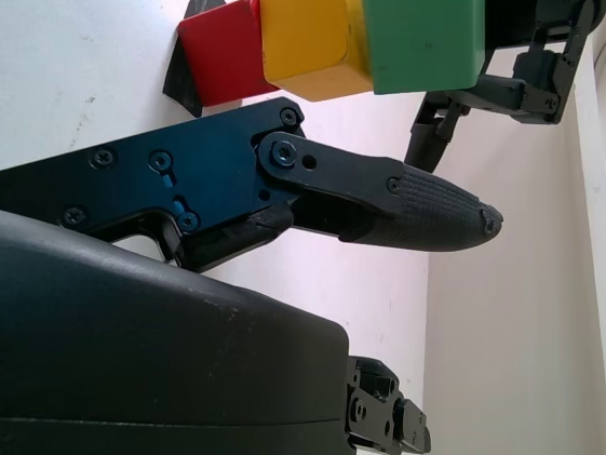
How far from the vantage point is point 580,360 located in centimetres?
48.1

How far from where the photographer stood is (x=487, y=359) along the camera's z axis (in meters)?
0.526

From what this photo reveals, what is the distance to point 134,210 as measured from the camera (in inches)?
3.00

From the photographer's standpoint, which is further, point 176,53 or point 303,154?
point 176,53

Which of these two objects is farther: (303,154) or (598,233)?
(598,233)

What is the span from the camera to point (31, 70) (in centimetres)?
16.8

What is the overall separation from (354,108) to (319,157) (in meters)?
0.359

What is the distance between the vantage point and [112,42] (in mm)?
195

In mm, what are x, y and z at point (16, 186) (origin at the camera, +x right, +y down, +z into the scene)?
(-46, -7, 69)

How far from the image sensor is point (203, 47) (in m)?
0.220

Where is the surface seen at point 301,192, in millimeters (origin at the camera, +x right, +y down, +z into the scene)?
(0, -7, 90)

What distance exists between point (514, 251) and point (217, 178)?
56.1cm

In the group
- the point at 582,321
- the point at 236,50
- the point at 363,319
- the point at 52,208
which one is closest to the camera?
the point at 52,208

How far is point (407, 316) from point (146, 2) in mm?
428

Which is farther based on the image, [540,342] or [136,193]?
[540,342]

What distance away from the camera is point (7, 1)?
0.529ft

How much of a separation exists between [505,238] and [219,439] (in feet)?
1.902

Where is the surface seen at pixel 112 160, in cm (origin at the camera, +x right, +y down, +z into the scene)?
(-3.4, -1.2, 7.6)

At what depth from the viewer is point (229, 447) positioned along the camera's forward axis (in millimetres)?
66

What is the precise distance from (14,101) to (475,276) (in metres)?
0.543

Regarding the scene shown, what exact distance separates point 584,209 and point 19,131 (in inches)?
20.93

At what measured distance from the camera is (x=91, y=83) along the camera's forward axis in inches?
7.34

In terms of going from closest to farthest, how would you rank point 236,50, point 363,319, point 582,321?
point 236,50 → point 363,319 → point 582,321
